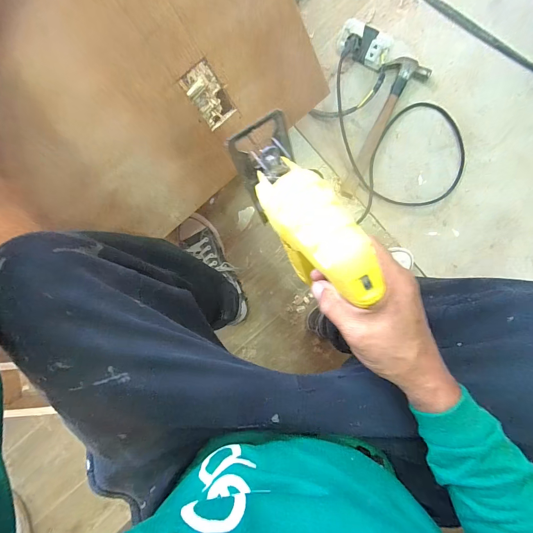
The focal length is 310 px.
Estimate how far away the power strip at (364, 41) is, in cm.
68.1
